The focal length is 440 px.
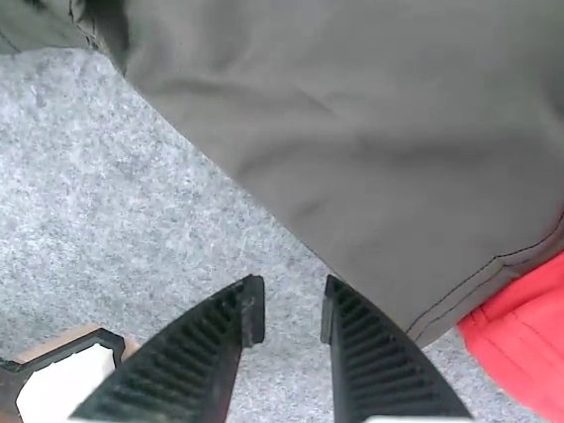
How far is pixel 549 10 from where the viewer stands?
0.163 m

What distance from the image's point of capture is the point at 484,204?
0.648 ft

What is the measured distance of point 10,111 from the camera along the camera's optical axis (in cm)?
19.1

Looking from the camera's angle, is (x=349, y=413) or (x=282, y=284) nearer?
(x=349, y=413)

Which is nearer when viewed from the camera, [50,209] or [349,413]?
[349,413]

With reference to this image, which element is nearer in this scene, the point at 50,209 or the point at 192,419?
the point at 192,419

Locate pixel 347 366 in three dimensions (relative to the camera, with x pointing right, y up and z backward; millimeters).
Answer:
(14, -33, -94)

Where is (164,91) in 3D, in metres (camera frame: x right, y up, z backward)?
(-0.048, 0.049, -0.184)

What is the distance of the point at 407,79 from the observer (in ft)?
0.580

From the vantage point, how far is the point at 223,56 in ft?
0.581

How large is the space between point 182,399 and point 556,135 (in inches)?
7.01

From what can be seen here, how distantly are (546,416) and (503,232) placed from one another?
9.9 centimetres

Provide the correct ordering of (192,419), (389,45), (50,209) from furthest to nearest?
(50,209) > (389,45) > (192,419)

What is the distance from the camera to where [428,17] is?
0.167m

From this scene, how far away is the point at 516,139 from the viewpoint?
0.185 metres

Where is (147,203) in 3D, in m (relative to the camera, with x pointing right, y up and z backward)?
(-0.061, 0.004, -0.207)

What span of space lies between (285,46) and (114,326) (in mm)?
167

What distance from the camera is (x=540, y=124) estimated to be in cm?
18.1

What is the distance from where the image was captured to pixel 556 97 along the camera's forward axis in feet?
0.578

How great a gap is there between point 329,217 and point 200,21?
0.098m

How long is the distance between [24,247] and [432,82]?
20.2 cm

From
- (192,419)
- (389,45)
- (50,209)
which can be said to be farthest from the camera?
(50,209)

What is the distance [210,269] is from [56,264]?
7.6 centimetres
